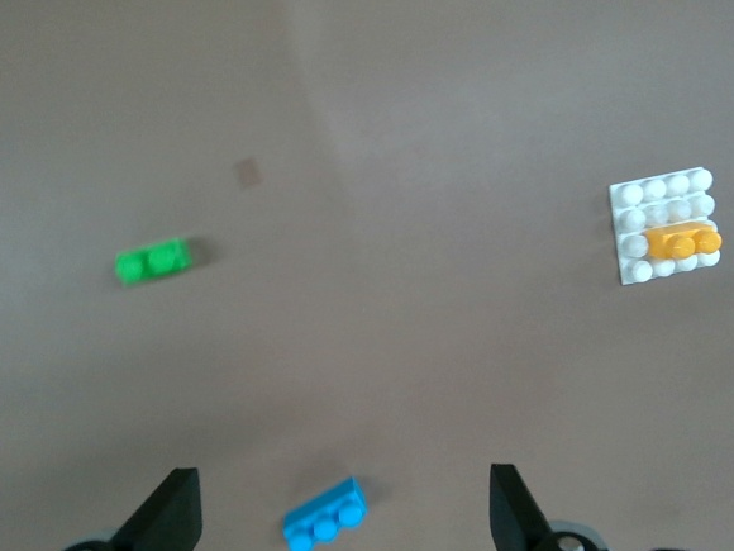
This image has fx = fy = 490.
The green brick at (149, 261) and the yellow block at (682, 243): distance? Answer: 584 millimetres
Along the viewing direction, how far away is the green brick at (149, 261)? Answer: 497 millimetres
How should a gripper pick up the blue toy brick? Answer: It should align its fingers with the brick's long sides and close them gently.
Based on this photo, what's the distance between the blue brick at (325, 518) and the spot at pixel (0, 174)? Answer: 508 millimetres
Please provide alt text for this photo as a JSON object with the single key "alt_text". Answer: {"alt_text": "Colourful studded toy bricks spread out on a plain greyish-brown surface, with dark gripper fingers at the bottom edge."}
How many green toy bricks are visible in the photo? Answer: One green brick
